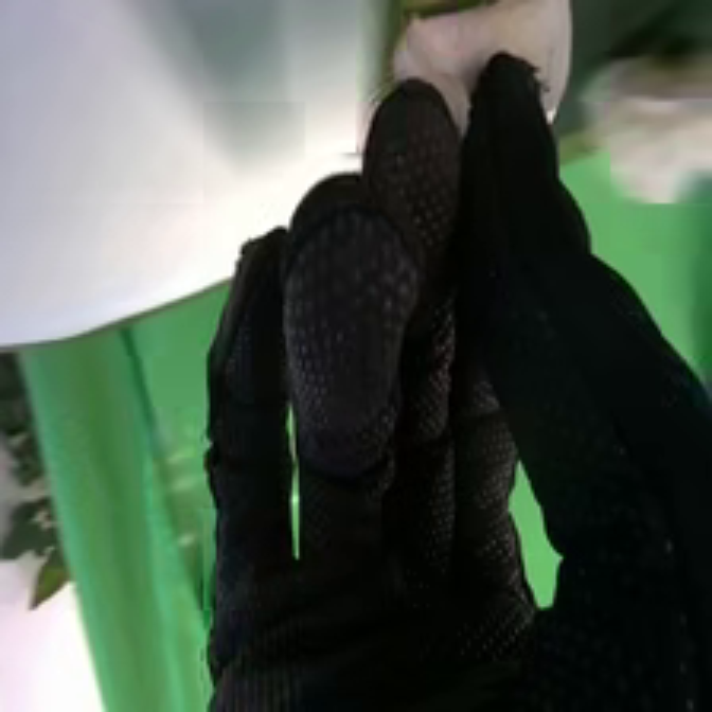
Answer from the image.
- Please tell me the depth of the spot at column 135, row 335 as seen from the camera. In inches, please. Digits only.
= 29.9
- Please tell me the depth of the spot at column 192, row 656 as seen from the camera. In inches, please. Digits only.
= 31.8
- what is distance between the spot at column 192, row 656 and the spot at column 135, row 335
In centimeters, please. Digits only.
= 42.2
